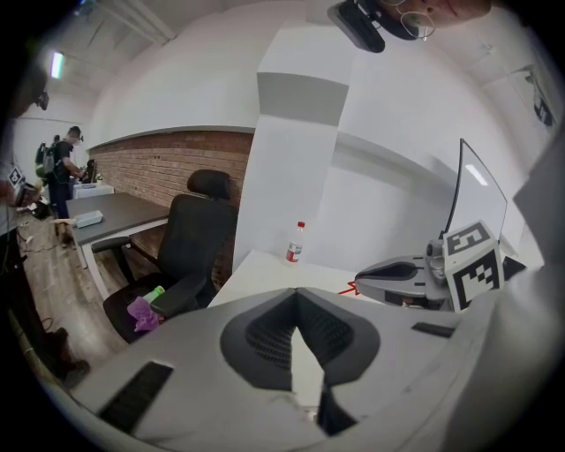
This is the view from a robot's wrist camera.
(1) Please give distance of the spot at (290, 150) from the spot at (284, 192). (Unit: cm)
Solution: Looks like 20.3cm.
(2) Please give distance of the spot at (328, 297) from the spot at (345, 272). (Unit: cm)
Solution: Looks like 68.1cm.
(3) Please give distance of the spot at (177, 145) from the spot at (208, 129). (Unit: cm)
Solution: Looks like 36.6cm.
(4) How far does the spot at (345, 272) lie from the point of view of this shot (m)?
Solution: The depth is 0.664m.
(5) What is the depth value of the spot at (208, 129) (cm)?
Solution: Roughly 70.7cm from the viewpoint.
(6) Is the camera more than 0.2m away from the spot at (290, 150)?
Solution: Yes
